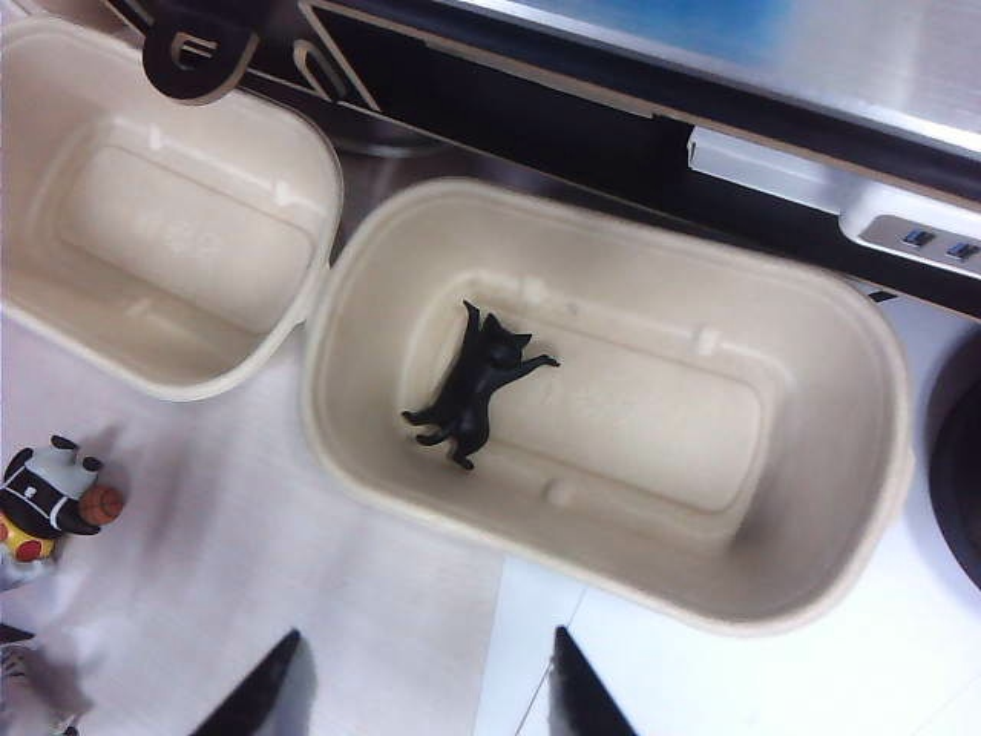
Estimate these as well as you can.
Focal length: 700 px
> How far away from the viewer does the black doll located at x=471, y=388 sit, in mm?
261 millimetres
